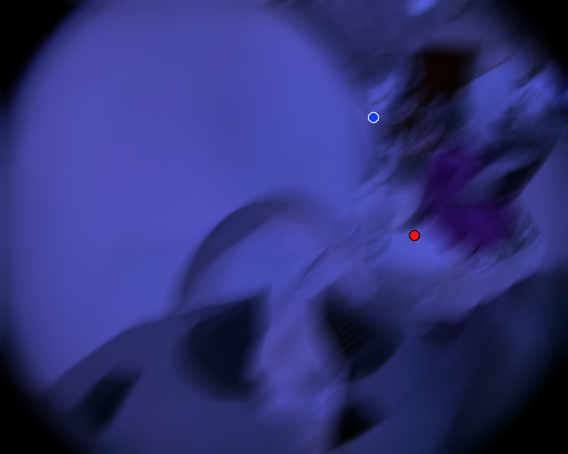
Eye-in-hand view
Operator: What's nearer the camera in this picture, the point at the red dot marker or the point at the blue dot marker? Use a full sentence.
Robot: Between the point at the red dot marker and the point at the blue dot marker, the lens is nearest to the point at the red dot marker.
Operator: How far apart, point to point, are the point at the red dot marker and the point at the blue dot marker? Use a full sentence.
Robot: distance from the point at the red dot marker to the point at the blue dot marker is roughly 330.7 cm
